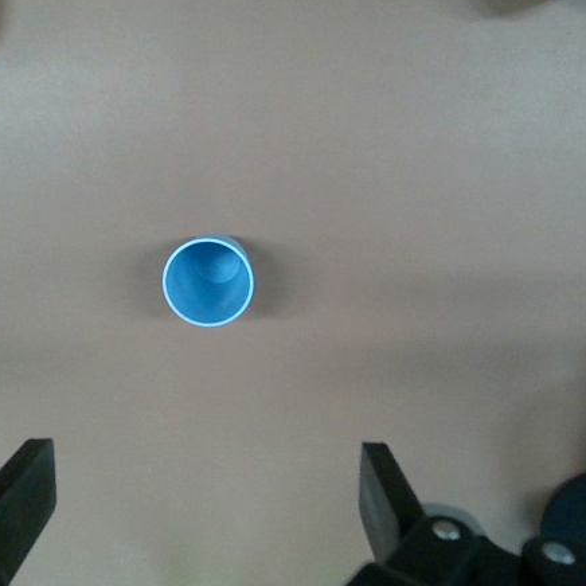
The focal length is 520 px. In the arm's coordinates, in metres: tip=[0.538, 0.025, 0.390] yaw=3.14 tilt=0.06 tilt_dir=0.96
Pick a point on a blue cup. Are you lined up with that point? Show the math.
Blue cup: pixel (208, 280)
Going straight down, the gripper lands at: (244, 268)
Offset right in the picture ≈ -0.040 m
Offset up in the picture ≈ -0.022 m
Picture right, in the arm's axes = (cos(yaw), sin(yaw)) = (cos(3.14), sin(3.14)) = (-1.000, 0.002)
Picture up, in the arm's axes = (-sin(yaw), cos(yaw)) = (-0.002, -1.000)
Move = offset right × picture right + offset up × picture up = -0.040 × (-1.000, 0.002) + (-0.022) × (-0.002, -1.000) = (0.040, 0.022) m
New position = tip + move = (0.538, 0.025) + (0.040, 0.022) = (0.578, 0.047) m
Distance to move = √(0.040² + 0.022²) = 0.046 m
Lined up (within 0.02 m)? 0.046 ≥ 0.02, so no
